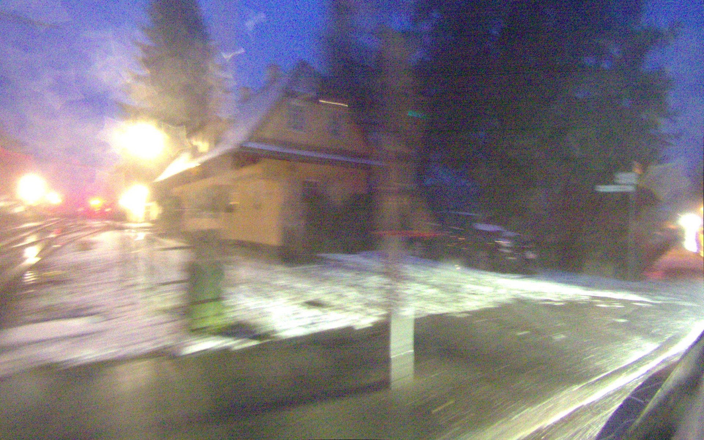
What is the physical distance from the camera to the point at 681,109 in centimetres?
1145

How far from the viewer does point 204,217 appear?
20042 millimetres

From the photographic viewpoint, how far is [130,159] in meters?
38.5

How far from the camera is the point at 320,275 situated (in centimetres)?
882

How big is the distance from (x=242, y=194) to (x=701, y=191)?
98.0m

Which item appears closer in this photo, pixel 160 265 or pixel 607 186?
pixel 160 265

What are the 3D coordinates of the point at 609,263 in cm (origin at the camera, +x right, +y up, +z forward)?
(761, -132, 1057)

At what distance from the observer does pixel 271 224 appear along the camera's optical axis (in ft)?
48.6

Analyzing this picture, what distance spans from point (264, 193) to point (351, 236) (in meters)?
4.62

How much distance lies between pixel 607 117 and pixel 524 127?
2630 millimetres

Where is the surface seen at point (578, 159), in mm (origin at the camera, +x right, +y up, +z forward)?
(7360, 1727, 11600)

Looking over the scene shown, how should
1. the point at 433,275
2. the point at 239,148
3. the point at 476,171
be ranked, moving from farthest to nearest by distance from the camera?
1. the point at 476,171
2. the point at 239,148
3. the point at 433,275

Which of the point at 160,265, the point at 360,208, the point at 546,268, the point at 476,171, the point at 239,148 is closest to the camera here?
the point at 160,265

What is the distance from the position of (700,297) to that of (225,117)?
31.9 ft

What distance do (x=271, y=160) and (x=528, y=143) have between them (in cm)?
1036

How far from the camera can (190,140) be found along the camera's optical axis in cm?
2210

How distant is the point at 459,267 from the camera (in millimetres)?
10247

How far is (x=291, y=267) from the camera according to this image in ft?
33.0

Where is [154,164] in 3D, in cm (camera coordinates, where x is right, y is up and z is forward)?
(-2131, 547, 4020)

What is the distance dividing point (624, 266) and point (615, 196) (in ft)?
6.45

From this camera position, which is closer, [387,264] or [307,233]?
[387,264]

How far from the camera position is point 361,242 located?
45.2ft
